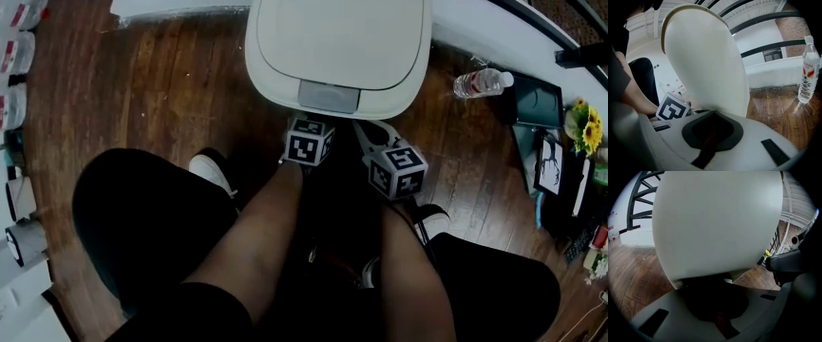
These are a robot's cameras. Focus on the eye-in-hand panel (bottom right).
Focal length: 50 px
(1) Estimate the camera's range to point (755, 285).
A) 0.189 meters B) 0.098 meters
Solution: A)
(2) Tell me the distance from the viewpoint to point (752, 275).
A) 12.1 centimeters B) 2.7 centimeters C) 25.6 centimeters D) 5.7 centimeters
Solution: C)
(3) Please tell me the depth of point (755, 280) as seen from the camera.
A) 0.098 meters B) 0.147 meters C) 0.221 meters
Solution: C)
